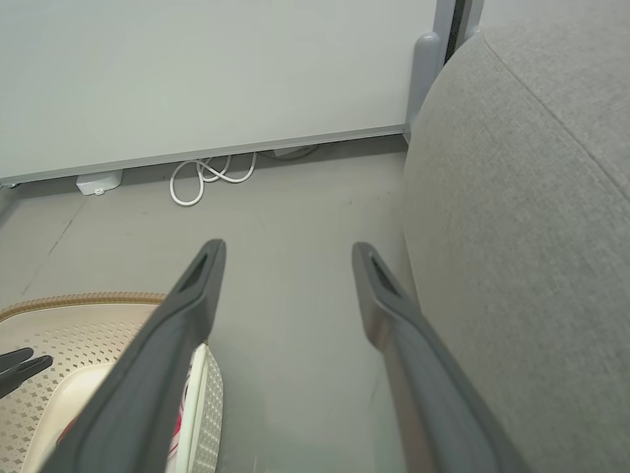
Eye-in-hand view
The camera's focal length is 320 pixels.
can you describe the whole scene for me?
two dark grey gripper fingers reach out over a plain grey floor. a beige basket with small holes sits at the lower left, and a rounded piece of grey fabric furniture fills the right side. at the back there's a big white panel with a coiled white cable on the floor by its bottom edge.
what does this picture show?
a gripper's two grey fingers over a grey floor, with a beige basket on the left, a grey upholstered piece on the right and a white panel at the back.
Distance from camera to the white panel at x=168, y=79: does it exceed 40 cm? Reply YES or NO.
YES
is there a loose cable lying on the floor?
yes, a white one
